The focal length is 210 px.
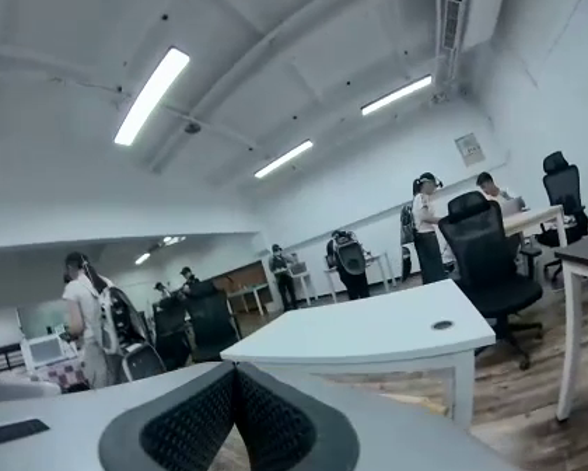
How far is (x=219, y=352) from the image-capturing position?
1.797 metres

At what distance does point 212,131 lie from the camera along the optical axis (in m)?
3.296

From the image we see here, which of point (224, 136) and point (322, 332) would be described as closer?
point (322, 332)

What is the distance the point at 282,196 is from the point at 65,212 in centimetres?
466.9

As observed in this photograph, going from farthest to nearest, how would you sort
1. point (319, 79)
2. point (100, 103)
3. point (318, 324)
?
1. point (319, 79)
2. point (100, 103)
3. point (318, 324)

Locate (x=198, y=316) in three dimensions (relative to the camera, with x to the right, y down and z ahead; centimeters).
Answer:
(-105.5, 91.3, 210.3)

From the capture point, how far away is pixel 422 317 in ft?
2.109

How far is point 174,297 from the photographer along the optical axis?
91.03 inches

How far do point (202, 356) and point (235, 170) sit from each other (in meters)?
3.861

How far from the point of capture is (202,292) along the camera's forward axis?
89.38 inches

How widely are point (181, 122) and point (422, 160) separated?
4.414 meters

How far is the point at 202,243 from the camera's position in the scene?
18.048 ft

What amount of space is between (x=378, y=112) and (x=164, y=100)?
384.4 centimetres

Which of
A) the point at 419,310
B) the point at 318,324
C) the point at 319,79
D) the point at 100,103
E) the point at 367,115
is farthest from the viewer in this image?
the point at 367,115

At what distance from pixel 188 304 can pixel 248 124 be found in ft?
10.346

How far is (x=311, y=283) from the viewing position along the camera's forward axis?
5348 mm

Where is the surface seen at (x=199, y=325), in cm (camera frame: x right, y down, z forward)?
(-102.1, 101.2, 205.5)

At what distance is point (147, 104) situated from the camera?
5.054ft

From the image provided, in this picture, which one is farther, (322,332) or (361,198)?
(361,198)

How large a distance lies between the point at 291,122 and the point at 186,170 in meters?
2.305

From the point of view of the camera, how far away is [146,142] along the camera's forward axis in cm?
288.6

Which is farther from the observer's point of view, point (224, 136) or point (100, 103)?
point (224, 136)

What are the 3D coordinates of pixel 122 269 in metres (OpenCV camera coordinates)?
(-4.242, 0.794, 4.117)
